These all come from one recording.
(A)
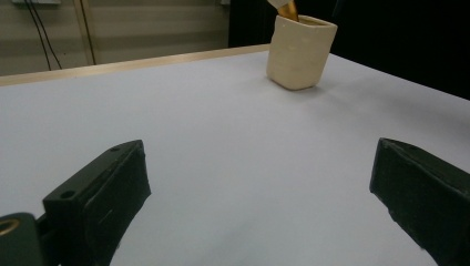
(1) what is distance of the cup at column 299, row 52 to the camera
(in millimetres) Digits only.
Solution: 378
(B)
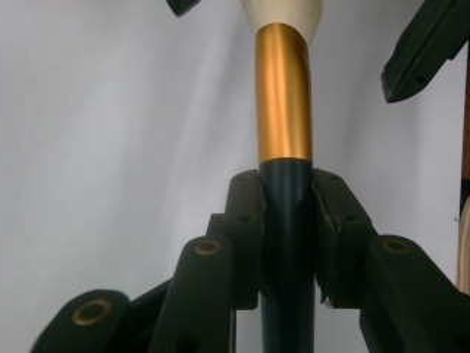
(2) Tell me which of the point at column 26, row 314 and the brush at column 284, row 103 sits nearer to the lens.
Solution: brush at column 284, row 103
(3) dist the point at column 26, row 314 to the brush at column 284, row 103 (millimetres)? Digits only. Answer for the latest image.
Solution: 141
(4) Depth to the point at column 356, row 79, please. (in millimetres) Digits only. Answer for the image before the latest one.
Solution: 511
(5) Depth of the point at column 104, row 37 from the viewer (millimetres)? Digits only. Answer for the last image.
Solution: 187
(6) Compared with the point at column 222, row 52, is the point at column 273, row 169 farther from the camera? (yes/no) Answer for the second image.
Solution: no
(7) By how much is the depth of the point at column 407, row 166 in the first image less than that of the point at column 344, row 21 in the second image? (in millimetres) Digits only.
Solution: 147
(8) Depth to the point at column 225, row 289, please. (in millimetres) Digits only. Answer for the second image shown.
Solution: 56
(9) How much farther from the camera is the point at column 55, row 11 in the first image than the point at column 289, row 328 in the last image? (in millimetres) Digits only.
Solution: 1038
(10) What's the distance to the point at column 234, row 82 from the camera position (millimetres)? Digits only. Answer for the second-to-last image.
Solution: 419
